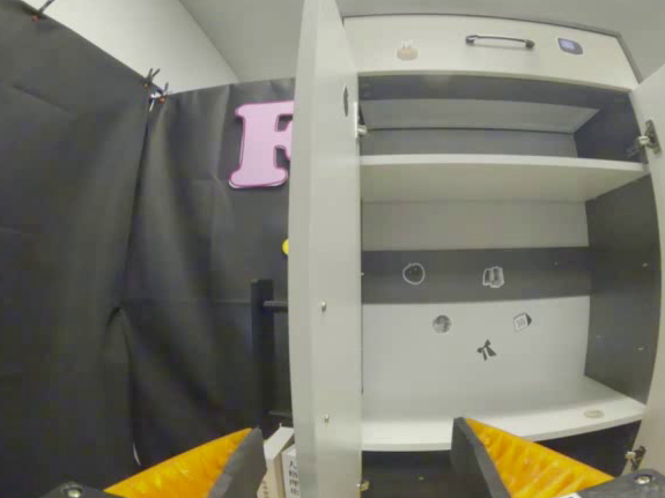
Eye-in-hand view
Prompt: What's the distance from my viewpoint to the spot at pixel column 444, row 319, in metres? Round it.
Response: Around 0.55 metres

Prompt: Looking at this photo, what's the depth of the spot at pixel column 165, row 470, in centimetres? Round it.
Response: Around 12 centimetres

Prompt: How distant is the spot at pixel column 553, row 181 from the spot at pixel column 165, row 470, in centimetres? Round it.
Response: Around 56 centimetres

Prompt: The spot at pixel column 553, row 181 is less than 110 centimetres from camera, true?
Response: Yes

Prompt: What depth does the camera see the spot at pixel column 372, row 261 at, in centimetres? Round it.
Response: Around 59 centimetres

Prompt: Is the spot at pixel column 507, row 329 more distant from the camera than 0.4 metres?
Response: Yes

